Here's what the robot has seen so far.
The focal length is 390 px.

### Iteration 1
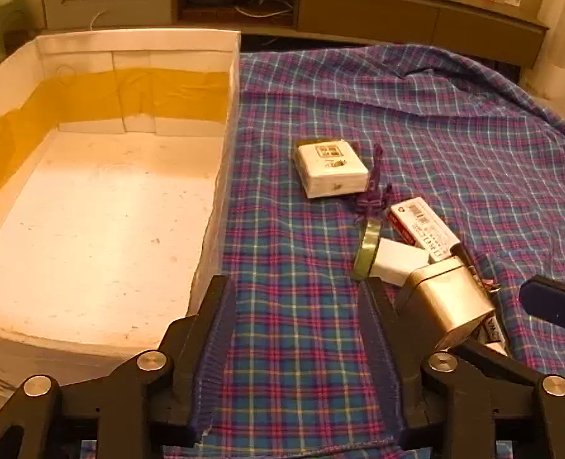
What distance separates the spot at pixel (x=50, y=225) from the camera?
31.2 cm


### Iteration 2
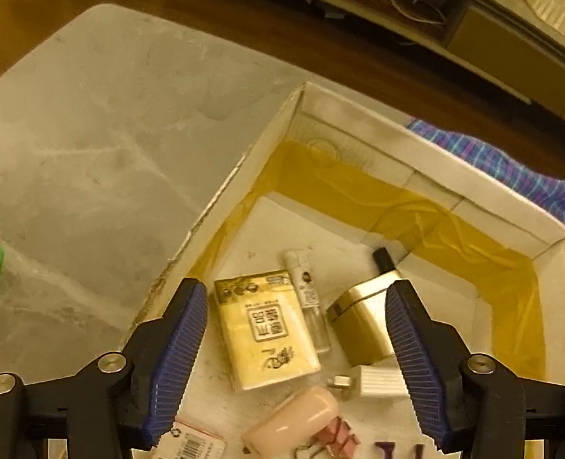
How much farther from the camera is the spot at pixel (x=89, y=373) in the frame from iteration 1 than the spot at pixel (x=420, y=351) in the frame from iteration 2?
3.9 cm

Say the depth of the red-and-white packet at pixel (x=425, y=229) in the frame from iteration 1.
32.6 cm

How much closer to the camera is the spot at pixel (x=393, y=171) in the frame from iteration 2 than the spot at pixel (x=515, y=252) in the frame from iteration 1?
6.7 cm

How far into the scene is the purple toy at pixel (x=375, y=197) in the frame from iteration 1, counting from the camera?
35.6 cm

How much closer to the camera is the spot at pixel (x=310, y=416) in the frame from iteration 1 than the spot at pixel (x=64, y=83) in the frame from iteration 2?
10.3 cm

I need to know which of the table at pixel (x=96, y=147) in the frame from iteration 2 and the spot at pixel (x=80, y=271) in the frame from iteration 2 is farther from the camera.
the table at pixel (x=96, y=147) in the frame from iteration 2

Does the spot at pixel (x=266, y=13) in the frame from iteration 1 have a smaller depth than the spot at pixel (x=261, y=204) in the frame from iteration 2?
no

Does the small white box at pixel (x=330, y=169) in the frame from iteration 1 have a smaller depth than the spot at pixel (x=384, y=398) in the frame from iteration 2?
no

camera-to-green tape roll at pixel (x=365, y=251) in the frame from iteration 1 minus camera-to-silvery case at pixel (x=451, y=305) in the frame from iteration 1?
3.7 cm

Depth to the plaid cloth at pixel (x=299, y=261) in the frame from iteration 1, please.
31.2 cm

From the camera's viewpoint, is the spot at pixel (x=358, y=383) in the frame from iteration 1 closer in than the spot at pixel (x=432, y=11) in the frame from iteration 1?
yes

